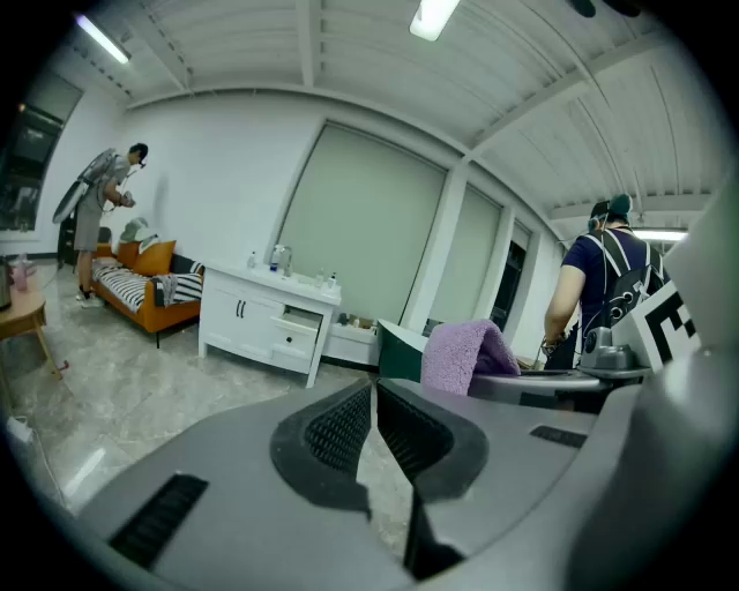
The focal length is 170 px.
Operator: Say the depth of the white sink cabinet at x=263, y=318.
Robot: The camera is 1.09 metres from the white sink cabinet at x=263, y=318.
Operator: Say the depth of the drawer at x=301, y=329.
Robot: The camera is 0.96 metres from the drawer at x=301, y=329.
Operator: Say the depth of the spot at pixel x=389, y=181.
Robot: The camera is 1.75 metres from the spot at pixel x=389, y=181.
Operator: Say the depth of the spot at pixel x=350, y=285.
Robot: The camera is 1.85 metres from the spot at pixel x=350, y=285.
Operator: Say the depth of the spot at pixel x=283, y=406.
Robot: The camera is 0.06 metres from the spot at pixel x=283, y=406.
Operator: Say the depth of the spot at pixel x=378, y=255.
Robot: The camera is 1.86 metres from the spot at pixel x=378, y=255.
